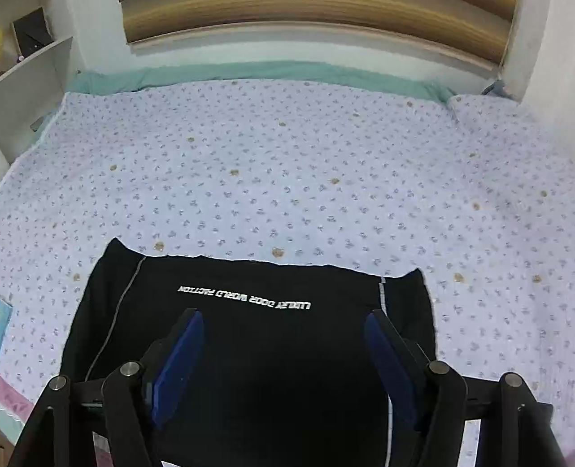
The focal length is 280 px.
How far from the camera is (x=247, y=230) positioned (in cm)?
46.5

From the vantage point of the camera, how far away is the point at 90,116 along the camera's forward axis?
0.763 metres

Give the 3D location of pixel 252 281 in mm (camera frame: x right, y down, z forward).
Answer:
(-44, 59, 335)

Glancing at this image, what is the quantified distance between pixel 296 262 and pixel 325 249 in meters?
0.052

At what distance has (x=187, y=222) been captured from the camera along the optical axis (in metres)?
0.481

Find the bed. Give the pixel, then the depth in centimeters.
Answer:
(333, 166), 55.2 centimeters

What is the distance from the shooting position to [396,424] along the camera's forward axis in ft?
0.724

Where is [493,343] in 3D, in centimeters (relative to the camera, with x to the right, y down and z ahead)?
(33.1, 17.2, 32.1)

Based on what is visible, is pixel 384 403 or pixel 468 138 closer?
pixel 384 403

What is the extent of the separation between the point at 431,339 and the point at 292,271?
0.661 ft

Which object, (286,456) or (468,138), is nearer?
(286,456)

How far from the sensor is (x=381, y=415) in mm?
232

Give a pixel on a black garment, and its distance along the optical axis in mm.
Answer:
[266,369], 268 mm

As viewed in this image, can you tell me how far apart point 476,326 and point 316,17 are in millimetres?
920

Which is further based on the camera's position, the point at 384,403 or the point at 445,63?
the point at 445,63

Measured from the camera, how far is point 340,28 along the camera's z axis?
686mm

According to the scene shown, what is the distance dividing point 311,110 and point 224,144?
23.9 centimetres

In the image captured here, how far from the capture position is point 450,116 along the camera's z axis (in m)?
0.654

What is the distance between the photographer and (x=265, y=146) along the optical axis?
0.595 meters
